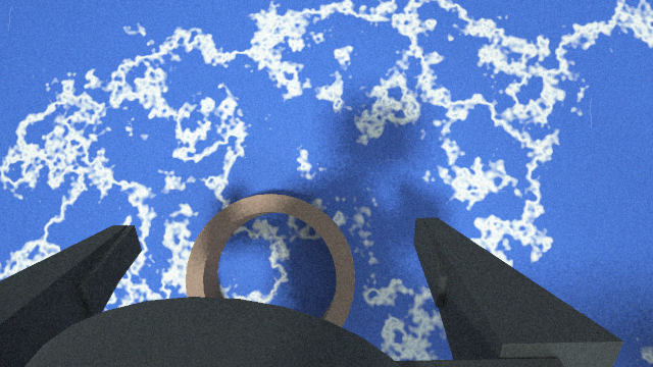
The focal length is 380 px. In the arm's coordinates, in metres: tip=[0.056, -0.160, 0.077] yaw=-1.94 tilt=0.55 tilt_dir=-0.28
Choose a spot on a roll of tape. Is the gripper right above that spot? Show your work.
Roll of tape: at (232, 221)
Where the gripper would land: (312, 227)
Offset right in the image ≈ -0.044 m
Offset up in the image ≈ 0.005 m
Image right, in the arm's axes = (cos(yaw), sin(yaw)) = (cos(-1.94), sin(-1.94)) = (-0.361, -0.933)
Image up, in the arm's axes = (-sin(yaw), cos(yaw)) = (0.933, -0.361)
Move = offset right × image right + offset up × image up = -0.044 × (-0.361, -0.933) + 0.005 × (0.933, -0.361) = (0.021, 0.039) m
Goal = tip + move = (0.056, -0.160) + (0.021, 0.039) = (0.077, -0.121) m
Length of the move = √(0.021² + 0.039²) = 0.044 m
Lined up (within 0.02 m)? 0.044 ≥ 0.02, so no
